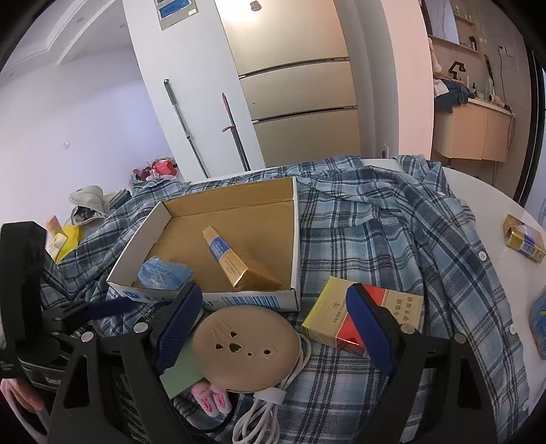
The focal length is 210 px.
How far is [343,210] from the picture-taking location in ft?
0.909

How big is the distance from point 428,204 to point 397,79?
1012 mm

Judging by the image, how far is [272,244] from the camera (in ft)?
0.841

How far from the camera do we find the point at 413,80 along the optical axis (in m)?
0.687

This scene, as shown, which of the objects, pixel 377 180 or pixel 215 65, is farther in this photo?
pixel 215 65

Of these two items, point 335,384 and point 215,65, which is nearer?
point 335,384

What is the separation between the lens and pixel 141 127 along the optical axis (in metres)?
2.527

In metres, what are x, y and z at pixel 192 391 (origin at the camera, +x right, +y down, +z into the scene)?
(-0.061, 0.125, 0.116)

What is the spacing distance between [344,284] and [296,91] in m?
0.937

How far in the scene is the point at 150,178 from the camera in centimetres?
239.2

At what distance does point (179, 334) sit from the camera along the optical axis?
0.256 ft

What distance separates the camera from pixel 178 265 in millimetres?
223

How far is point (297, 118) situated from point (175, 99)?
1102 millimetres

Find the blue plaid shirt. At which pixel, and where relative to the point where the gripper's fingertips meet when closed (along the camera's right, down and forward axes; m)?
[392,246], offset (0.134, -0.016, 0.077)

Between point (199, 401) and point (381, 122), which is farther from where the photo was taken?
point (381, 122)

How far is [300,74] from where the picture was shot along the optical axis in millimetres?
754

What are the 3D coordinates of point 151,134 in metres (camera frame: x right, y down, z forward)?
(-1.940, -1.498, 2.725)

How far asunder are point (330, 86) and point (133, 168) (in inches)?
114.06
